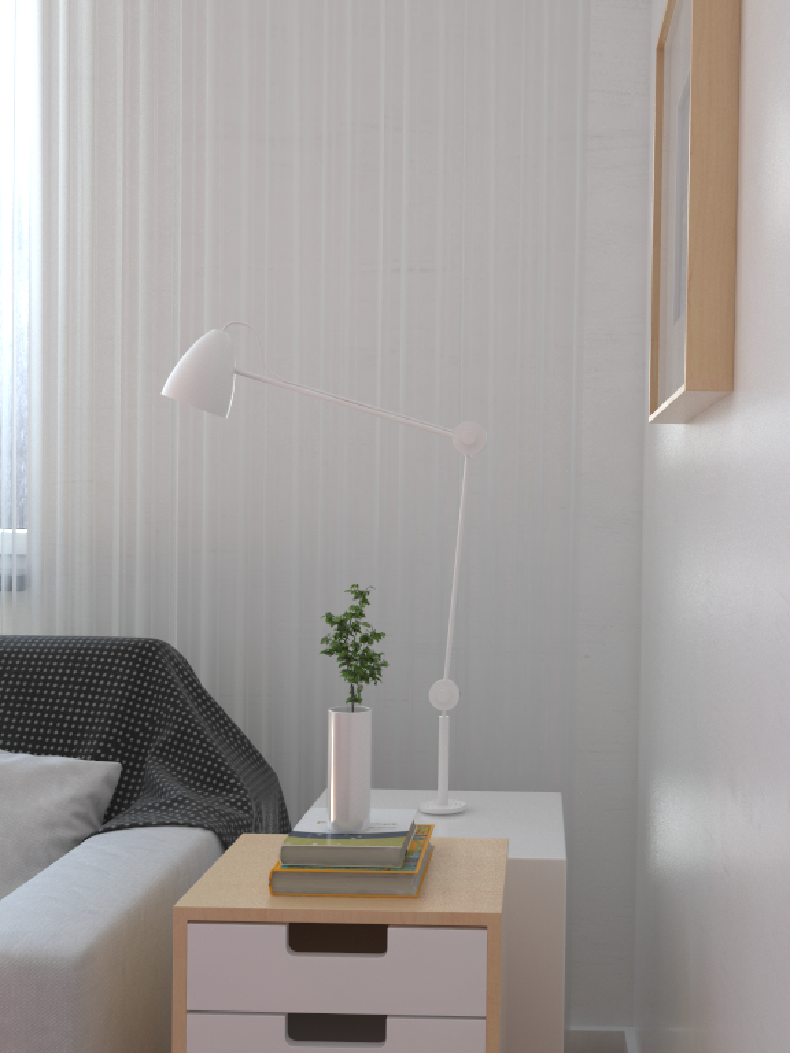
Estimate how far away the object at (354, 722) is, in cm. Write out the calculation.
Edge pixels: (349, 586), (363, 827)
Physical size: about 28.1 cm
Apparent size = sqrt((363 - 349)^2 + (827 - 586)^2) = 241 px
Focal length: about 1220 px
Depth = focal length * physical size / apparent size = 1220 * 28.1 / 241 = 142.2 cm
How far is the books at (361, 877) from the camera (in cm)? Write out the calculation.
Edge pixels: (274, 864), (427, 863)
Physical size: about 18.0 cm
Apparent size = sqrt((427 - 274)^2 + (864 - 863)^2) = 153 px
Depth = focal length * physical size / apparent size = 1220 * 18.0 / 153 = 143.5 cm
